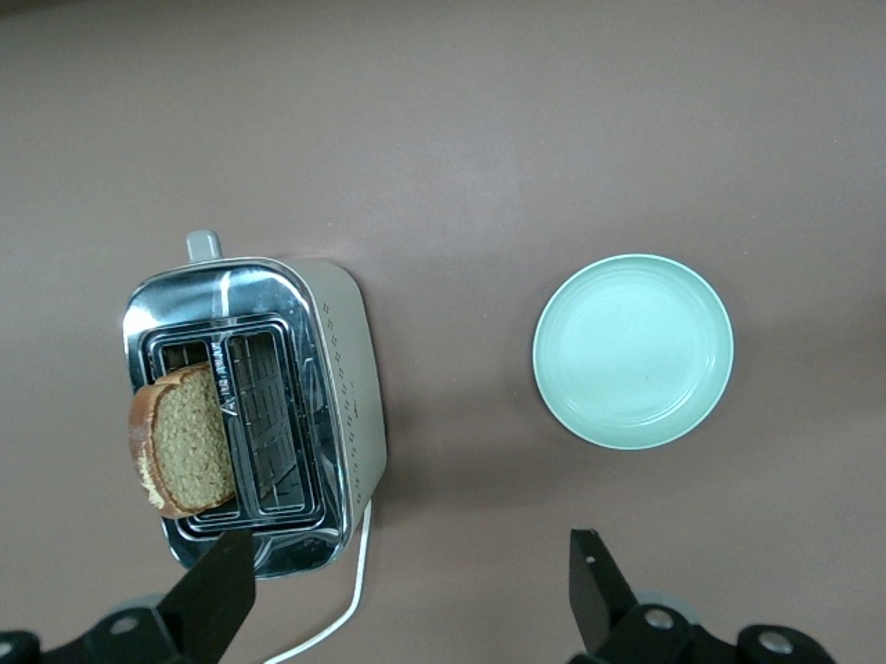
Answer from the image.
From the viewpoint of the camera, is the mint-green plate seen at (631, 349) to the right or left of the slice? Right.
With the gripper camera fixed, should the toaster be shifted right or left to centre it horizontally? Right.
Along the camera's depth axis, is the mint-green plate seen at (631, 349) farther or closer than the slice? Farther.
